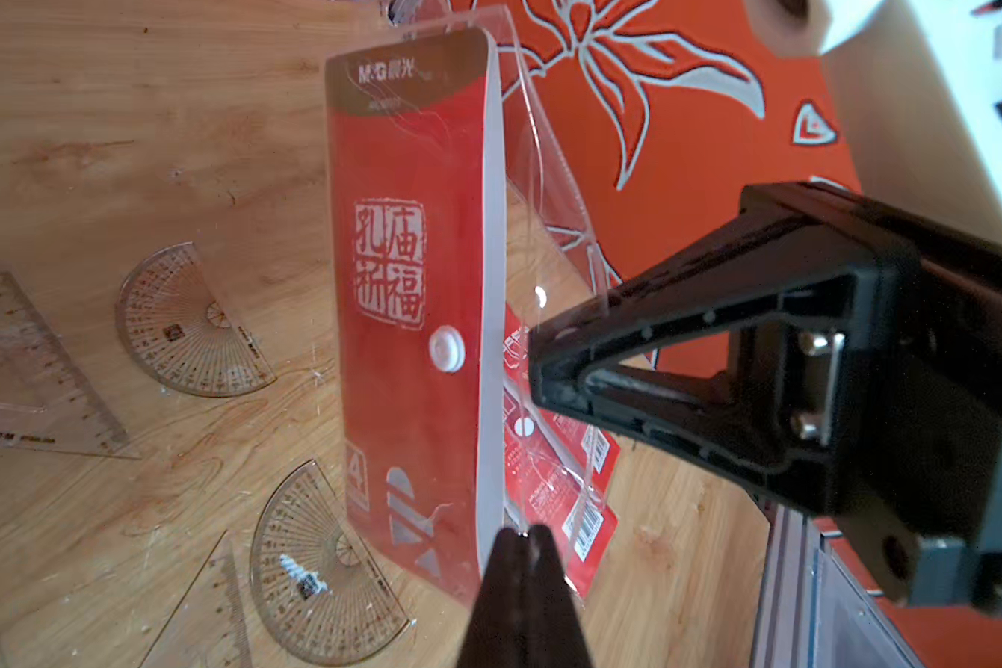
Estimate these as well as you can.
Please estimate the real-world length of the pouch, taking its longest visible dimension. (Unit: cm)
16.3 cm
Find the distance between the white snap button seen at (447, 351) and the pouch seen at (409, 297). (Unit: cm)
1.9 cm
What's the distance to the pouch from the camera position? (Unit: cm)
15.0 cm
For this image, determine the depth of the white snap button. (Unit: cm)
14.5 cm
